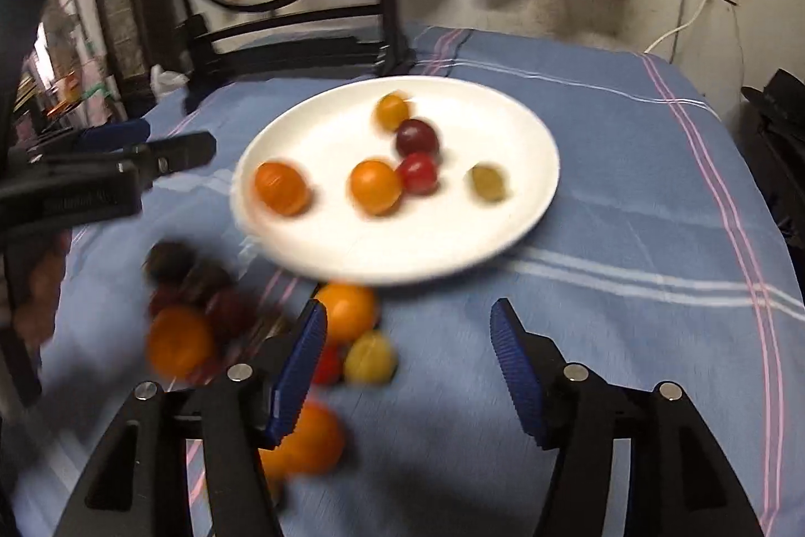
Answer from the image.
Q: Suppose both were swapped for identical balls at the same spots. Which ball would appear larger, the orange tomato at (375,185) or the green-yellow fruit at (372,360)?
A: the green-yellow fruit
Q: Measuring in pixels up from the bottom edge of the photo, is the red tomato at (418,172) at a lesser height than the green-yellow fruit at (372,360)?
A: no
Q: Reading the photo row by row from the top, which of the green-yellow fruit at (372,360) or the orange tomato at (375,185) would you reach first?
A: the orange tomato
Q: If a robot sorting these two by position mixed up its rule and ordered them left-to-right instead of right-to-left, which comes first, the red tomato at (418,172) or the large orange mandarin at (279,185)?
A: the large orange mandarin
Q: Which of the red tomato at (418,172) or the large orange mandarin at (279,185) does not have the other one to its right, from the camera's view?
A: the red tomato
